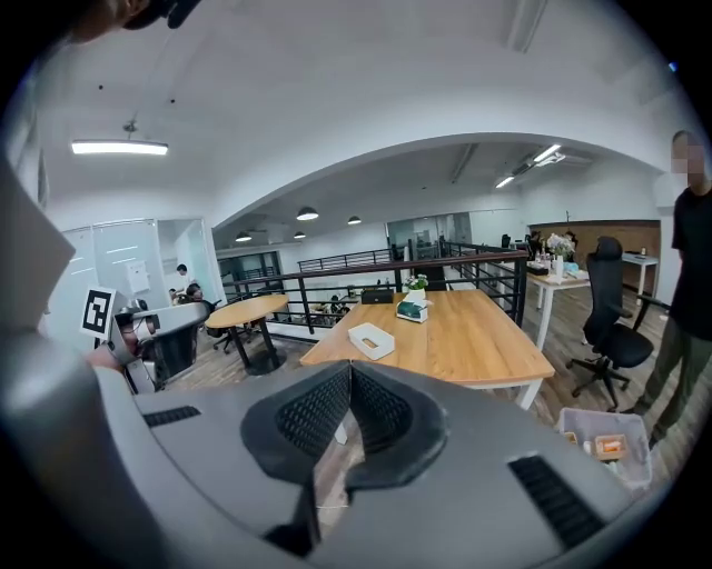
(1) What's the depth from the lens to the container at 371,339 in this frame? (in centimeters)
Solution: 79.2 cm
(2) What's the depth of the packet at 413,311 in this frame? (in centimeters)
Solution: 91.1 cm
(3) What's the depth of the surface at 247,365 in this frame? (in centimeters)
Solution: 179.9 cm
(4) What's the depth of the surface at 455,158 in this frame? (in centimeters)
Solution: 377.2 cm
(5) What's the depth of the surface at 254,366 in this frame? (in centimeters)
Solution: 184.8 cm
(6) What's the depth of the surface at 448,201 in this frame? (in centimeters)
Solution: 577.2 cm
